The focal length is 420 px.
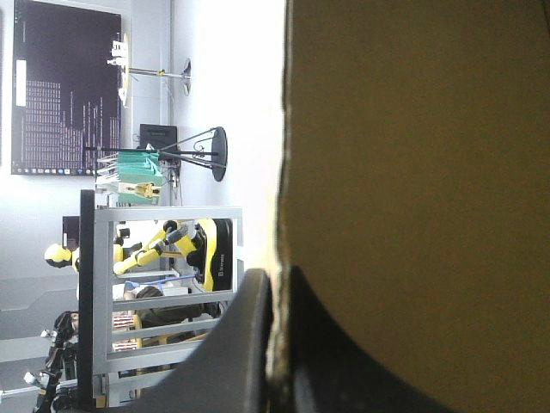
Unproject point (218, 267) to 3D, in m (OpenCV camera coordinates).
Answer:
(-0.366, 0.564, 2.920)

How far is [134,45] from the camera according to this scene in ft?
14.24

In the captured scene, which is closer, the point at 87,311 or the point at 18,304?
the point at 87,311

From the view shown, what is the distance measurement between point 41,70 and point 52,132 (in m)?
0.59

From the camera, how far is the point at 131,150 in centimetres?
310.6

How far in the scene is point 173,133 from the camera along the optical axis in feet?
13.98

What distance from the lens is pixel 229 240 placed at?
2866mm

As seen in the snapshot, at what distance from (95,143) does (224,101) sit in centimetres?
186.0

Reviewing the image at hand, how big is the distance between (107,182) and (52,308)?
178.6 cm

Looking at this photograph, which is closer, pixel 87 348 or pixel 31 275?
pixel 87 348

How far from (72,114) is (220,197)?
6.582 ft

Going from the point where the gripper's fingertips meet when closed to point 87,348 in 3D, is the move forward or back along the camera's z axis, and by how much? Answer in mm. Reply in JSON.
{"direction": "forward", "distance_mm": 1292}

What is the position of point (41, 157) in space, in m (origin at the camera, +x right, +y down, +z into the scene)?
(-2.216, -0.270, 4.131)

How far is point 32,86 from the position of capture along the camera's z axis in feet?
13.42

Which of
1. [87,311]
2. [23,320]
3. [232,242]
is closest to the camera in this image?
[87,311]

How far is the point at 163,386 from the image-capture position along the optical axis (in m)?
0.07

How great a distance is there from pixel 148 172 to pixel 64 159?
5.332 ft

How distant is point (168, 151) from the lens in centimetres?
335.2

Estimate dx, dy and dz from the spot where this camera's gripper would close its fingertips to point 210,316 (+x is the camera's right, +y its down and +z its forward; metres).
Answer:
(-0.442, 0.903, 2.918)

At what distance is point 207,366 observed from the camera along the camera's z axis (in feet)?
0.23

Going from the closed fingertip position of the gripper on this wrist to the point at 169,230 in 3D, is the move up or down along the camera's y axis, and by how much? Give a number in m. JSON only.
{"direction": "down", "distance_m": 0.290}

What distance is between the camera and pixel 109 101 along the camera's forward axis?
431.2 centimetres

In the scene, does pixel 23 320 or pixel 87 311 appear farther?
pixel 23 320

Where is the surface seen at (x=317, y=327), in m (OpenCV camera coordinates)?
(0.009, 0.028, 0.084)

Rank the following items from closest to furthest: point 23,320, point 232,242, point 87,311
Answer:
1. point 87,311
2. point 232,242
3. point 23,320

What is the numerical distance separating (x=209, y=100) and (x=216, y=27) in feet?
1.79

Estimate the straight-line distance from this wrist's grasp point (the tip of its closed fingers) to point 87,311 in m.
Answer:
1.48
